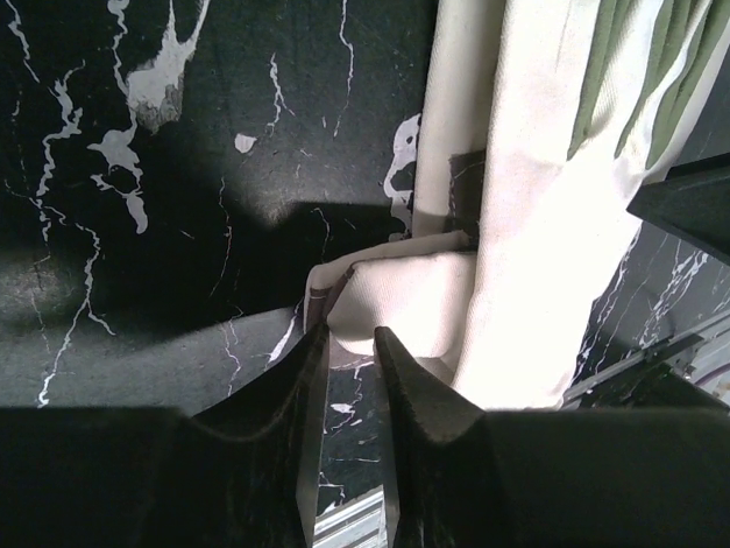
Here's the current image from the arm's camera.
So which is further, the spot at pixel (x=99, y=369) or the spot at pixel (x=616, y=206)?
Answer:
spot at pixel (x=616, y=206)
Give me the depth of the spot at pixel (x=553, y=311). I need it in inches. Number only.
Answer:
8.2
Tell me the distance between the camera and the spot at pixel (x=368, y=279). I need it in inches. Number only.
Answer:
5.6
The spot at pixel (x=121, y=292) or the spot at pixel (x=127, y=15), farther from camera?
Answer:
spot at pixel (x=121, y=292)
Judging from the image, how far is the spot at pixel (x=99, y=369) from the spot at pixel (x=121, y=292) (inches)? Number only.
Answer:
1.0
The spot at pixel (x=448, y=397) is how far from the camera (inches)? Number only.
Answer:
3.4
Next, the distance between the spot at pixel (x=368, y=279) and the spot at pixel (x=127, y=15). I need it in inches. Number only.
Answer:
3.5
